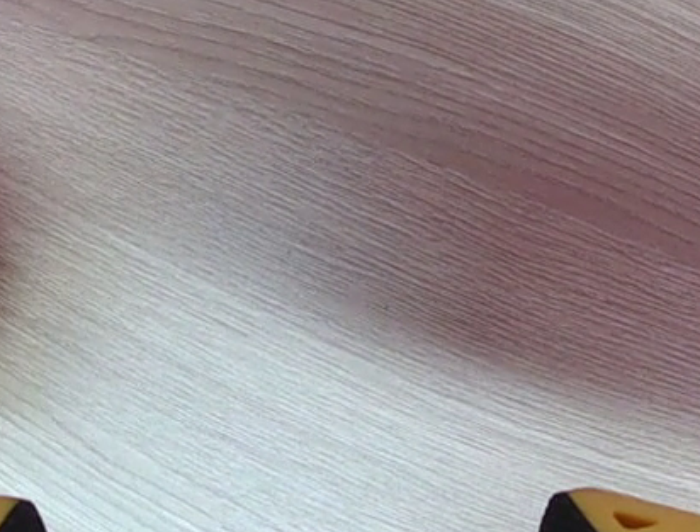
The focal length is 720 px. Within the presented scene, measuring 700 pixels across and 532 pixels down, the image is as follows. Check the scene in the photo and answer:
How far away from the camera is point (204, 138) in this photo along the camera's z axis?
6.69 inches

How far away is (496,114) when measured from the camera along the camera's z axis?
0.158 meters

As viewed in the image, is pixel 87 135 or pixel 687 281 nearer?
pixel 687 281

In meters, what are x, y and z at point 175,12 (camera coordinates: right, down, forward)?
(-0.043, -0.063, 0.169)

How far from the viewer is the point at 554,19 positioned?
0.154 meters

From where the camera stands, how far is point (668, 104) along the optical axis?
151mm

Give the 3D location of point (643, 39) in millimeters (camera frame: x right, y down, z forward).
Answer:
(70, -50, 151)

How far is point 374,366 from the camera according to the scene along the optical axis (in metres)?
0.167

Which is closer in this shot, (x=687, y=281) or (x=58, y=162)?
(x=687, y=281)

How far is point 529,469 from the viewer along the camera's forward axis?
16.2 cm

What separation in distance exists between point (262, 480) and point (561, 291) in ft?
0.280

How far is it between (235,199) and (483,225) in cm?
5.9

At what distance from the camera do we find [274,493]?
173 mm

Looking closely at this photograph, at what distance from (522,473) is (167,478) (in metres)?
0.090

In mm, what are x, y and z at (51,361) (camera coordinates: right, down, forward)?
(-80, 27, 182)

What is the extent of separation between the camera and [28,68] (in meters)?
0.178

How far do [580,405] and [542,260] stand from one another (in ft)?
0.116

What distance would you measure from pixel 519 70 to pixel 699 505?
117 millimetres

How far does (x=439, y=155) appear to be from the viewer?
0.528ft

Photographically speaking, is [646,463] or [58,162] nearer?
[646,463]

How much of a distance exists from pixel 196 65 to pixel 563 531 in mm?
135
